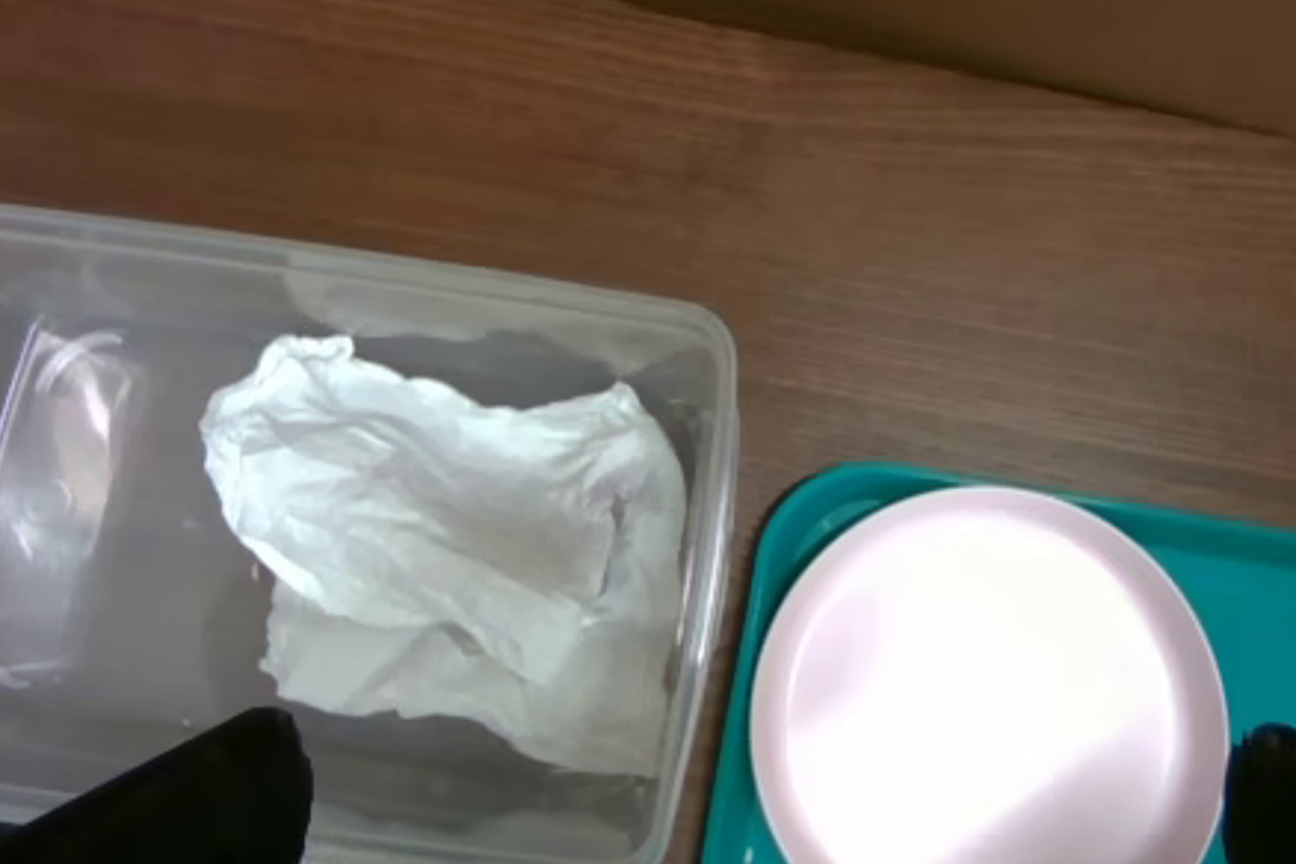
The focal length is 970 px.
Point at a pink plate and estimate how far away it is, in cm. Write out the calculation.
Location: (989, 726)
Edge pixels: (753, 720), (1226, 720)
Span in the image = 1226 - 753 = 473 px
Physical span ≈ 18.7 cm
Distance from the camera = focal length * physical span / span in the image = 970 * 18.7 / 473 = 38.3 cm
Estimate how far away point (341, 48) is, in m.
0.447
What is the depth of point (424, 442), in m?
0.385
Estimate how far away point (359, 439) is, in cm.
36.4
